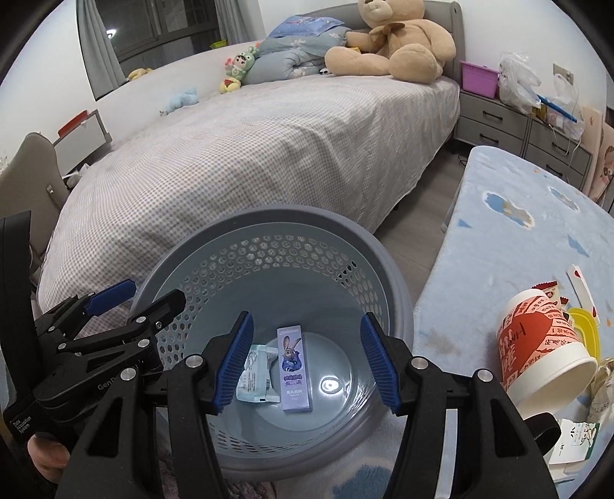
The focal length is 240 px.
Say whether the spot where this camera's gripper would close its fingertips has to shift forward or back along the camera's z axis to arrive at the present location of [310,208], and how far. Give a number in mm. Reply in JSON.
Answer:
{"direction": "forward", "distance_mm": 119}

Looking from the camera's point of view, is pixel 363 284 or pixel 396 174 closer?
pixel 363 284

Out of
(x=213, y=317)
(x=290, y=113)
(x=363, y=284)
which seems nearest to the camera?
(x=363, y=284)

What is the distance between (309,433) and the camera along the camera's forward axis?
0.970 ft

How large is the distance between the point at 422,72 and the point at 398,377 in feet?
3.423

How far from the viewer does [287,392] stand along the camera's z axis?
325 mm

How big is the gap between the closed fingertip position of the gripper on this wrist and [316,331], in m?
0.283

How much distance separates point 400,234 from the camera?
81.5 cm

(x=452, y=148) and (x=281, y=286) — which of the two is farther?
(x=452, y=148)

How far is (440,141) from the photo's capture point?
2.856ft

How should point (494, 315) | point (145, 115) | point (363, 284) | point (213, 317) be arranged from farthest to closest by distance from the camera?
point (145, 115) > point (213, 317) > point (363, 284) > point (494, 315)

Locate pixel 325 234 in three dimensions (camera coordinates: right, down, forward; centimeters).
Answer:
(1.9, -2.4, 24.6)

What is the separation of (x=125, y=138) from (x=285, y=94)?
1.269 m

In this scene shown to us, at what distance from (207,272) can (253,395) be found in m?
0.212

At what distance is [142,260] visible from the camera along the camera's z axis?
254 mm

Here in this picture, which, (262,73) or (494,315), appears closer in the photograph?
(494,315)

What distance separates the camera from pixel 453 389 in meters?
0.064

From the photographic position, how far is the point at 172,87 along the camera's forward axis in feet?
3.673

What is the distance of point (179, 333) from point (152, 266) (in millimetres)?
97

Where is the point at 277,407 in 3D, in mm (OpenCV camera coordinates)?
(-49, 241, 322)

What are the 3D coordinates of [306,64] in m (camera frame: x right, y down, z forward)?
(-0.004, -1.184, 1.091)

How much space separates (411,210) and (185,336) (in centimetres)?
90.6

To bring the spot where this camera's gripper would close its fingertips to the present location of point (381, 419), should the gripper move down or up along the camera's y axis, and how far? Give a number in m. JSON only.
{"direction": "down", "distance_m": 0.063}

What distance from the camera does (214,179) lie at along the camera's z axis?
11.52 inches

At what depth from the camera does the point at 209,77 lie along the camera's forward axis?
4.113 ft

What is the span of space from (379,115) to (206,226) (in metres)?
0.475

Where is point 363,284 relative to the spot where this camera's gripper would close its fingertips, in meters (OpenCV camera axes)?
(0.055, -0.009, 0.100)
